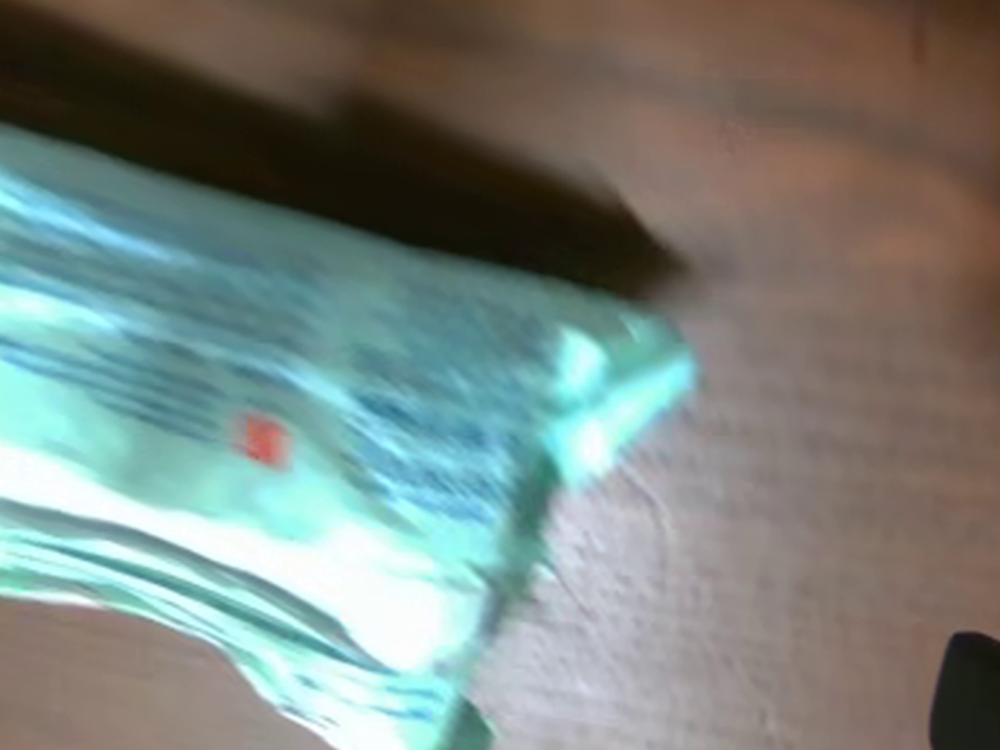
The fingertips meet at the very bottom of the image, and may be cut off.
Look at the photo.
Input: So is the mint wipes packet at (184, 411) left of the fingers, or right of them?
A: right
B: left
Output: B
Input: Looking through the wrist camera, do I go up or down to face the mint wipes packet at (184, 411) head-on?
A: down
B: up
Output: B
